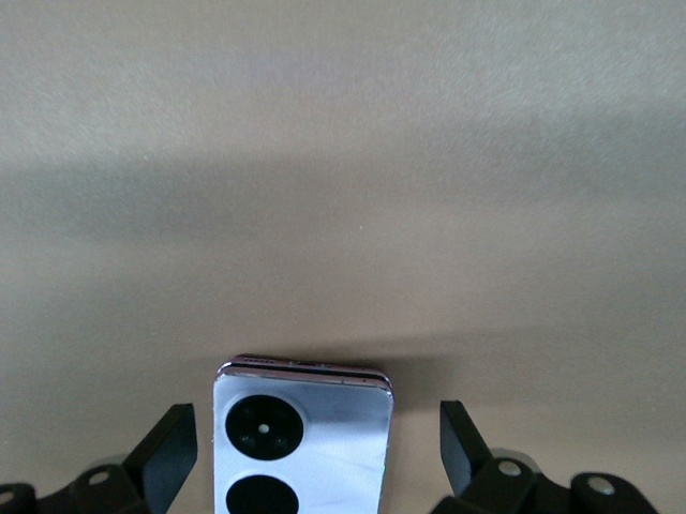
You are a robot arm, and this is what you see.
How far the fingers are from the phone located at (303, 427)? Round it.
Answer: about 0.01 metres
